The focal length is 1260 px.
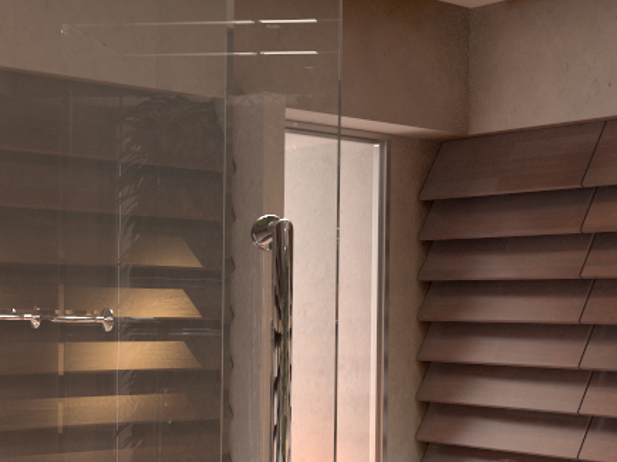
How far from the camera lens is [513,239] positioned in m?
5.61

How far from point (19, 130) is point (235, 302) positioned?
0.32m

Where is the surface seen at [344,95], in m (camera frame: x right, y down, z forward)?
(0.16, -0.57, 5.38)

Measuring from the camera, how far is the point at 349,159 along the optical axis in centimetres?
576

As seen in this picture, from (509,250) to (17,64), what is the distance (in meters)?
4.27

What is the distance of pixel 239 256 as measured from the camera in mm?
1552

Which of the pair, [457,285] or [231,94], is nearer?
[231,94]

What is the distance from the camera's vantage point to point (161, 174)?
154 cm

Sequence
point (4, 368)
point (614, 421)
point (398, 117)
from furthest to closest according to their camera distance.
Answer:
point (398, 117), point (614, 421), point (4, 368)

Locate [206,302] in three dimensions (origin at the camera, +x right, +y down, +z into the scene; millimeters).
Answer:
(-123, 87, 1540)

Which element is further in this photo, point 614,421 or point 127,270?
point 614,421

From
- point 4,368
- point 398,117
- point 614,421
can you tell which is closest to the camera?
point 4,368

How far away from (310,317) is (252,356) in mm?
87

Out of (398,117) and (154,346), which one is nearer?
(154,346)

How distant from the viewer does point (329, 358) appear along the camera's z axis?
1.57m

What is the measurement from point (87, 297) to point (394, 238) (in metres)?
4.42

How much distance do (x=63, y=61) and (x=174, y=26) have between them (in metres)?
0.14

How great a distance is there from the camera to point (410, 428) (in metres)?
5.89

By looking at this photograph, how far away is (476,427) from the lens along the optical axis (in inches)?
222

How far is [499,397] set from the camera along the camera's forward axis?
217 inches

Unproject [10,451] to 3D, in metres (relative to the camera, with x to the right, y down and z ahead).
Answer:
(-0.35, 0.26, 1.48)

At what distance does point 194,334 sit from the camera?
60.4 inches

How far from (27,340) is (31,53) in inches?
13.2
